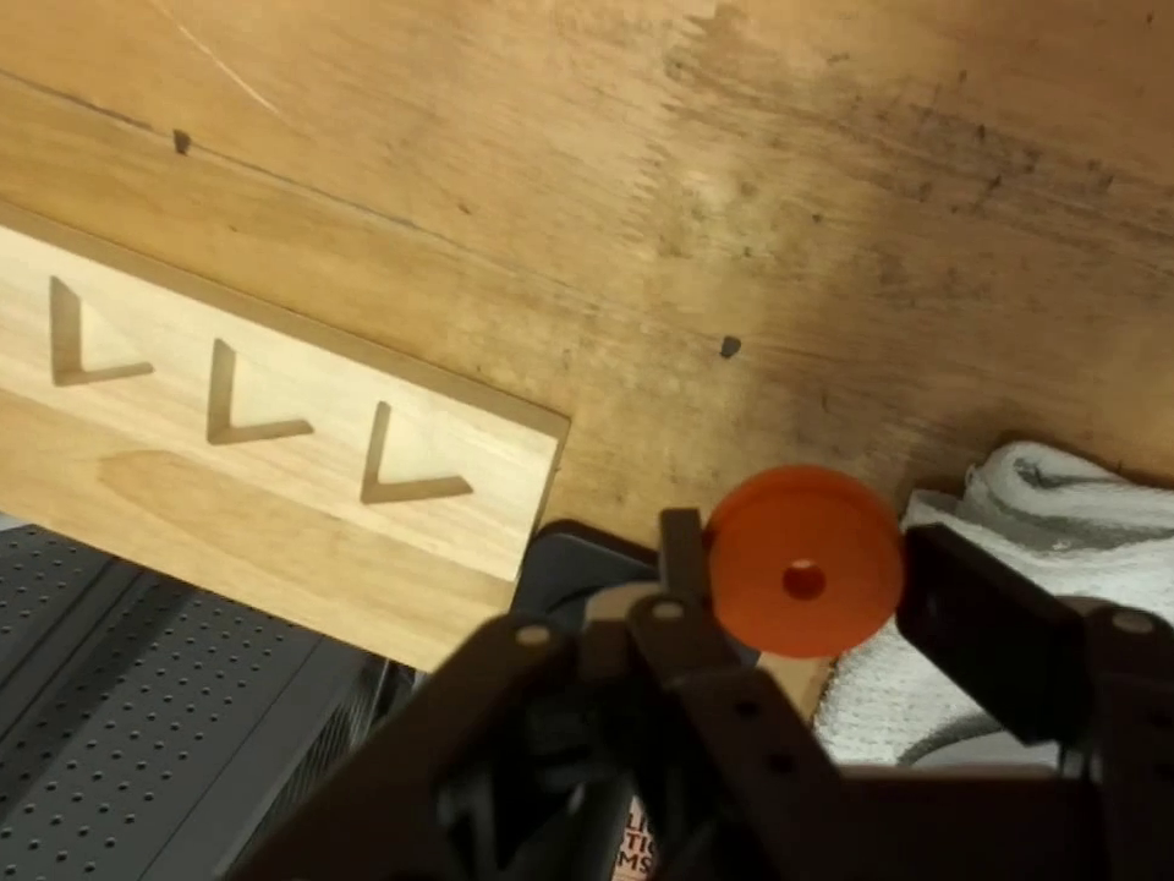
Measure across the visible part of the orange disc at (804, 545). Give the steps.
Physical span ≈ 3.5 cm
Edge pixels: (804, 465), (804, 658)
Apparent span = 658 - 465 = 193 px
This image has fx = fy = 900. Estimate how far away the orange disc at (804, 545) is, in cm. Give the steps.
Depth = focal length · physical span / apparent span = 900 · 3.5 / 193 = 16.3 cm
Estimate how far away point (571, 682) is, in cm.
11.8
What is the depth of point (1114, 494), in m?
0.22
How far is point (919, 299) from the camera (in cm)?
21.9
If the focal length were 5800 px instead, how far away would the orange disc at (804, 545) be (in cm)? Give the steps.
Depth = focal length · physical span / apparent span = 5800 · 3.5 / 193 = 105.2 cm
